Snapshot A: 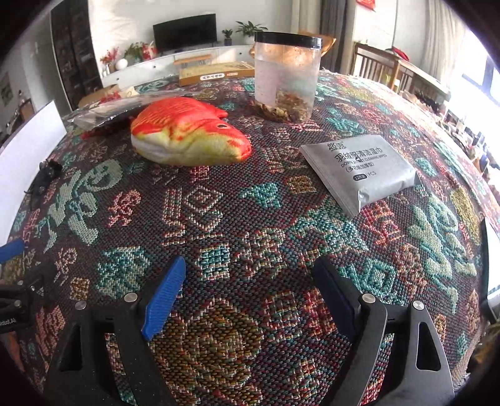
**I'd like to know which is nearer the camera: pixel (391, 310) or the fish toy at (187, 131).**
That would be pixel (391, 310).

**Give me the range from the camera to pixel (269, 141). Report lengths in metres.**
Close to 0.201 m.

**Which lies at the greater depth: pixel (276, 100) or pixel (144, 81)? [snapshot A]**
Pixel (144, 81) is deeper.

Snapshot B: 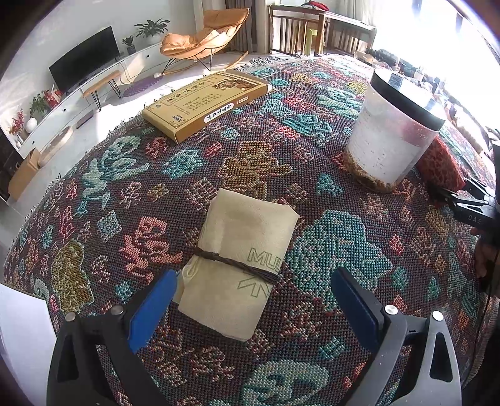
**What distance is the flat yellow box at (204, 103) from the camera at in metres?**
The depth is 0.244 m.

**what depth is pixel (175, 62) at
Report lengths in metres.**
Around 1.479 m.

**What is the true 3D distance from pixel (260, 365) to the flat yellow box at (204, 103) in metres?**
roughly 0.321 m

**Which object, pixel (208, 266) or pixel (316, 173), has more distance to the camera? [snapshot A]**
The more distant is pixel (316, 173).

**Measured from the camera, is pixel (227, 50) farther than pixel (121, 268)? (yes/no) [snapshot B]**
Yes.

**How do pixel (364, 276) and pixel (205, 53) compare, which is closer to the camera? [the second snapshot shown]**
It's pixel (364, 276).

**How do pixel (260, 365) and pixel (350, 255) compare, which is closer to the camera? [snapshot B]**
I'd say pixel (260, 365).

